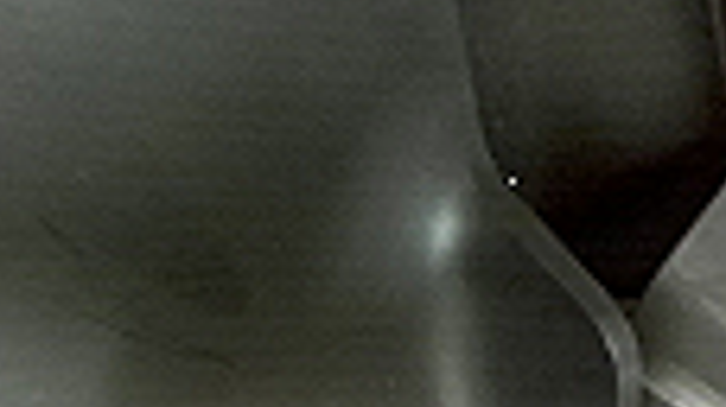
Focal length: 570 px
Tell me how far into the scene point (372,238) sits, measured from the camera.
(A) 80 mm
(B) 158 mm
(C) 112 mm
(B) 158 mm
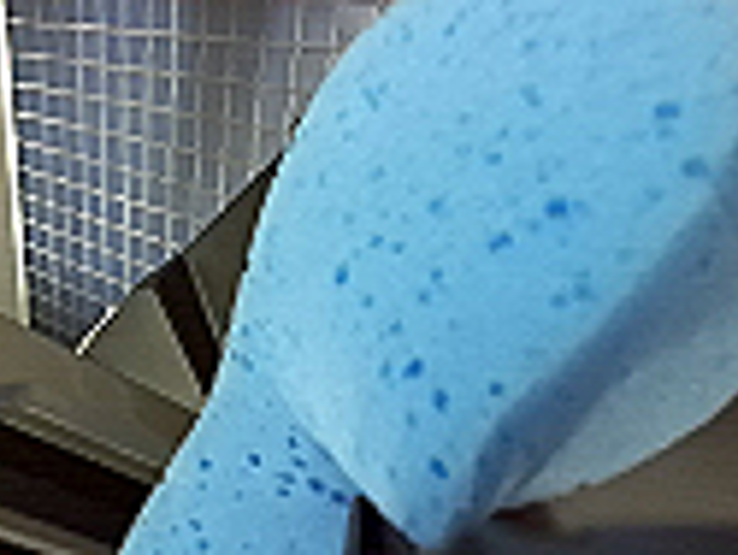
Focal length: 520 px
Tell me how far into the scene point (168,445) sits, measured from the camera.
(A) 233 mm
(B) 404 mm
(A) 233 mm
